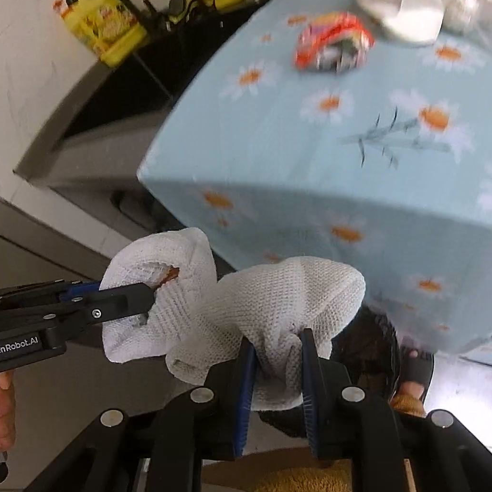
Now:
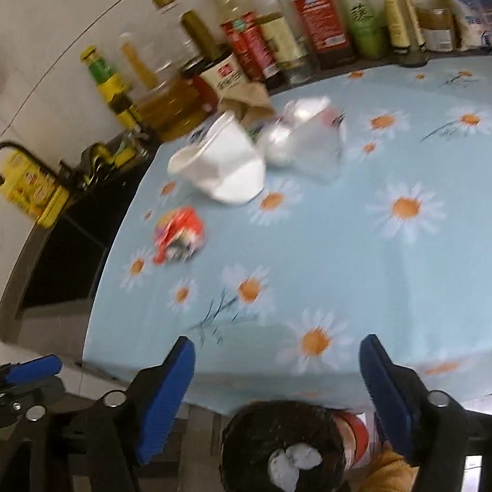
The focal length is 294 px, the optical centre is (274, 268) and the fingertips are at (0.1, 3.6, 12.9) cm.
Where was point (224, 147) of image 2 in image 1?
out of view
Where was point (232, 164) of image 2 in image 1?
[416, 0]
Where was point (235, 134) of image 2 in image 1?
out of view
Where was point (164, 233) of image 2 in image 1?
[323, 32]
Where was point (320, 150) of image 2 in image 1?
out of view
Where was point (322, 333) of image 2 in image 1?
out of view
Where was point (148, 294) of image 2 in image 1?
[267, 103]
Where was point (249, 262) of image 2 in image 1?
[430, 93]
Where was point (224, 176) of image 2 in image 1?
[404, 8]
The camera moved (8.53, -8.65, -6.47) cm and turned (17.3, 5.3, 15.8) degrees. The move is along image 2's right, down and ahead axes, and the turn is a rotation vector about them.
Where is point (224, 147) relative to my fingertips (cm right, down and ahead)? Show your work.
In image 1: out of view, so can't triangulate
Depth by eye ≈ 25.7 cm
Right of the camera ≈ -4.7 cm
Down from the camera ≈ -11.4 cm
From the fingertips = (right, down, depth) − fingertips = (-4.7, -11.4, 25.7) − (0.1, 3.6, 12.9) = (-4.8, -15.0, 12.8) cm
Between the fingers? no
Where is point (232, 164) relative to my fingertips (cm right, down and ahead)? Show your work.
In image 1: (416, 0)
Lens distortion: too large to triangulate
Depth by eye ≈ 27.4 cm
Right of the camera ≈ -4.1 cm
Down from the camera ≈ -10.2 cm
From the fingertips = (right, down, depth) − fingertips = (-4.1, -10.2, 27.4) − (0.1, 3.6, 12.9) = (-4.2, -13.8, 14.5) cm
Between the fingers? no
